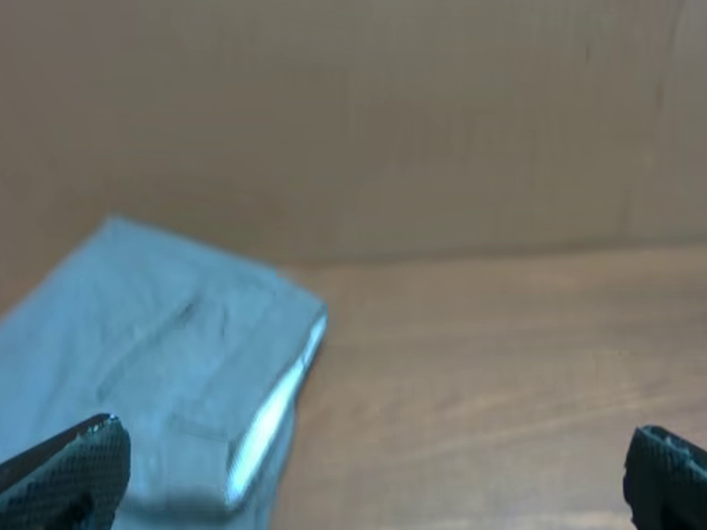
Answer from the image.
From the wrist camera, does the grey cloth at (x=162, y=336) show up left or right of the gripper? left
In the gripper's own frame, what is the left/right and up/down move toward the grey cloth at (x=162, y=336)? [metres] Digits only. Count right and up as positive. (-0.175, -0.167)
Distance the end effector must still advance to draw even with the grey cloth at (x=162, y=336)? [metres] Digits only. 0.277
